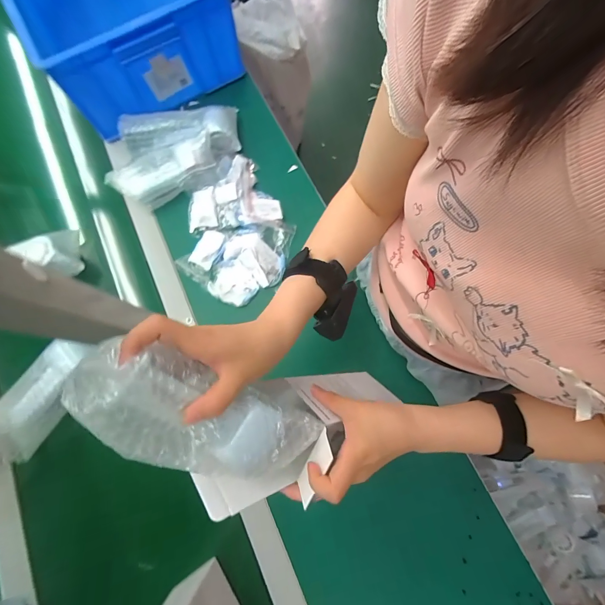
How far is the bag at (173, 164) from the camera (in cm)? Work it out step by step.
Edge pixels: (122, 140), (239, 140)
True size ~ 21.9 cm
Size in pixels = 239 - 122 = 117 px
Focal length ~ 310 px
Distance = focal length * true size / size in pixels = 310 * 21.9 / 117 = 58.0 cm
